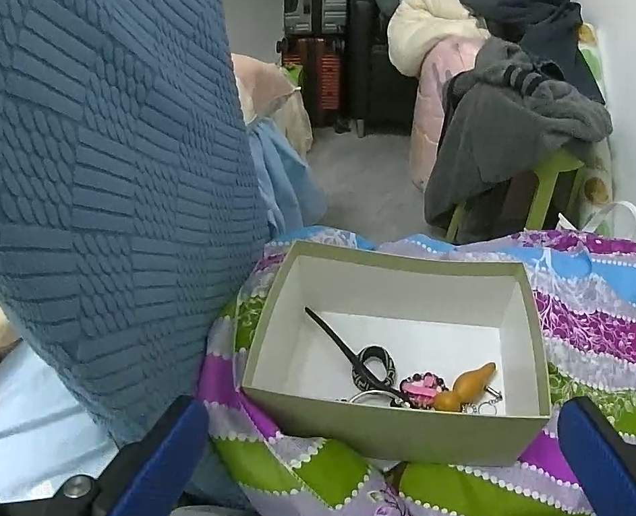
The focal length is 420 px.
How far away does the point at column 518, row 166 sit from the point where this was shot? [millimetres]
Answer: 809
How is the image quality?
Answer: The scene is evenly lit and clear enough to make out, though fine details look a little soft.
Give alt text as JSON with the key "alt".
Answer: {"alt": "Open box of small accessories on a colourful patterned cloth, with clothes and suitcases behind"}
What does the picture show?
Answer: An open box holding a few small items, including a black coil, a thin black stick and a brown gourd-shaped object, sits on a colourful patterned cloth in a cluttered room.
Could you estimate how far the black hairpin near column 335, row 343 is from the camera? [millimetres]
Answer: 457
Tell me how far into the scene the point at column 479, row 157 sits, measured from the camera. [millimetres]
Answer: 887
